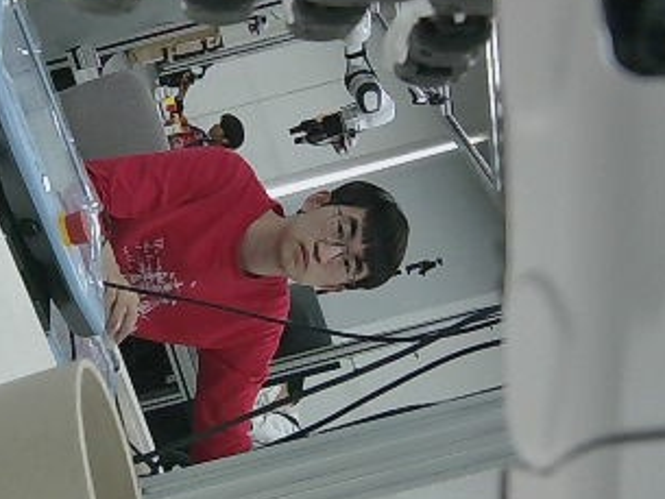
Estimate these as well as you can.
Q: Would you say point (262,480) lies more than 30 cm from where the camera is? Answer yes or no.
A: yes
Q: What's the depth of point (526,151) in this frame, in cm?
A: 8.5 cm
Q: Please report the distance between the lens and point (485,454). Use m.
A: 0.806 m
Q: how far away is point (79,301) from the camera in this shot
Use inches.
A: 34.2 in
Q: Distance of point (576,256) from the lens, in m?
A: 0.084 m
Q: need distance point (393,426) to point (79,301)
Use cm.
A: 29.2 cm
